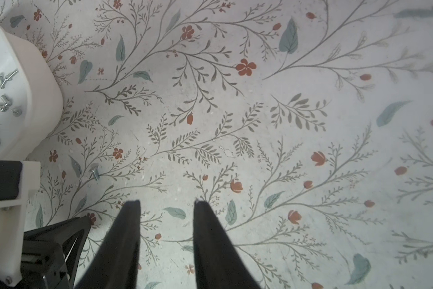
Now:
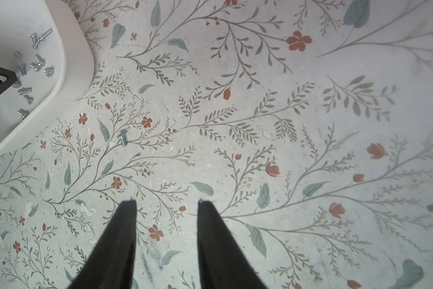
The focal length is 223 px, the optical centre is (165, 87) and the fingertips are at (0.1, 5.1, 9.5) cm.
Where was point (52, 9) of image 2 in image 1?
[18, 51]
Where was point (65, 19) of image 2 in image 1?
[32, 59]
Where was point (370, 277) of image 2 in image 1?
[329, 277]
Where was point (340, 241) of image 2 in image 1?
[301, 247]
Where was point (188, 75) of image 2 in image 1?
[154, 104]
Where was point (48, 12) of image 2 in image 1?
[13, 54]
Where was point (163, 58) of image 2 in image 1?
[129, 89]
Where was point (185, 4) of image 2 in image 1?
[146, 39]
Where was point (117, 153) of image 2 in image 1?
[90, 188]
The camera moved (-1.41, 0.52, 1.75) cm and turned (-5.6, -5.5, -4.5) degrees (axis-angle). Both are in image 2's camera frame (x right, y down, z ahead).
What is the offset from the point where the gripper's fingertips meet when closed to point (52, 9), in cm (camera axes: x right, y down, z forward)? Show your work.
Match in image 1: (18, 51)
Lens distortion: small, but non-square pixels can throw off triangulation
Estimated depth ≈ 26.6 cm
Right of the camera ≈ -13.4 cm
Down from the camera ≈ -8.7 cm
From the fingertips = (right, down, depth) - fingertips = (-13.4, -8.7, 26.6) - (0.1, 5.1, 9.5) = (-13.5, -13.8, 17.1) cm
Between the fingers? no
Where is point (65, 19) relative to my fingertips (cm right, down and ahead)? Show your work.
Match in image 1: (32, 59)
Lens distortion: small, but non-square pixels can throw off triangulation
Estimated depth ≈ 28.4 cm
Right of the camera ≈ -12.7 cm
Down from the camera ≈ -8.1 cm
From the fingertips = (right, down, depth) - fingertips = (-12.7, -8.1, 28.4) - (0.1, 5.1, 9.5) = (-12.8, -13.2, 18.9) cm
Between the fingers? no
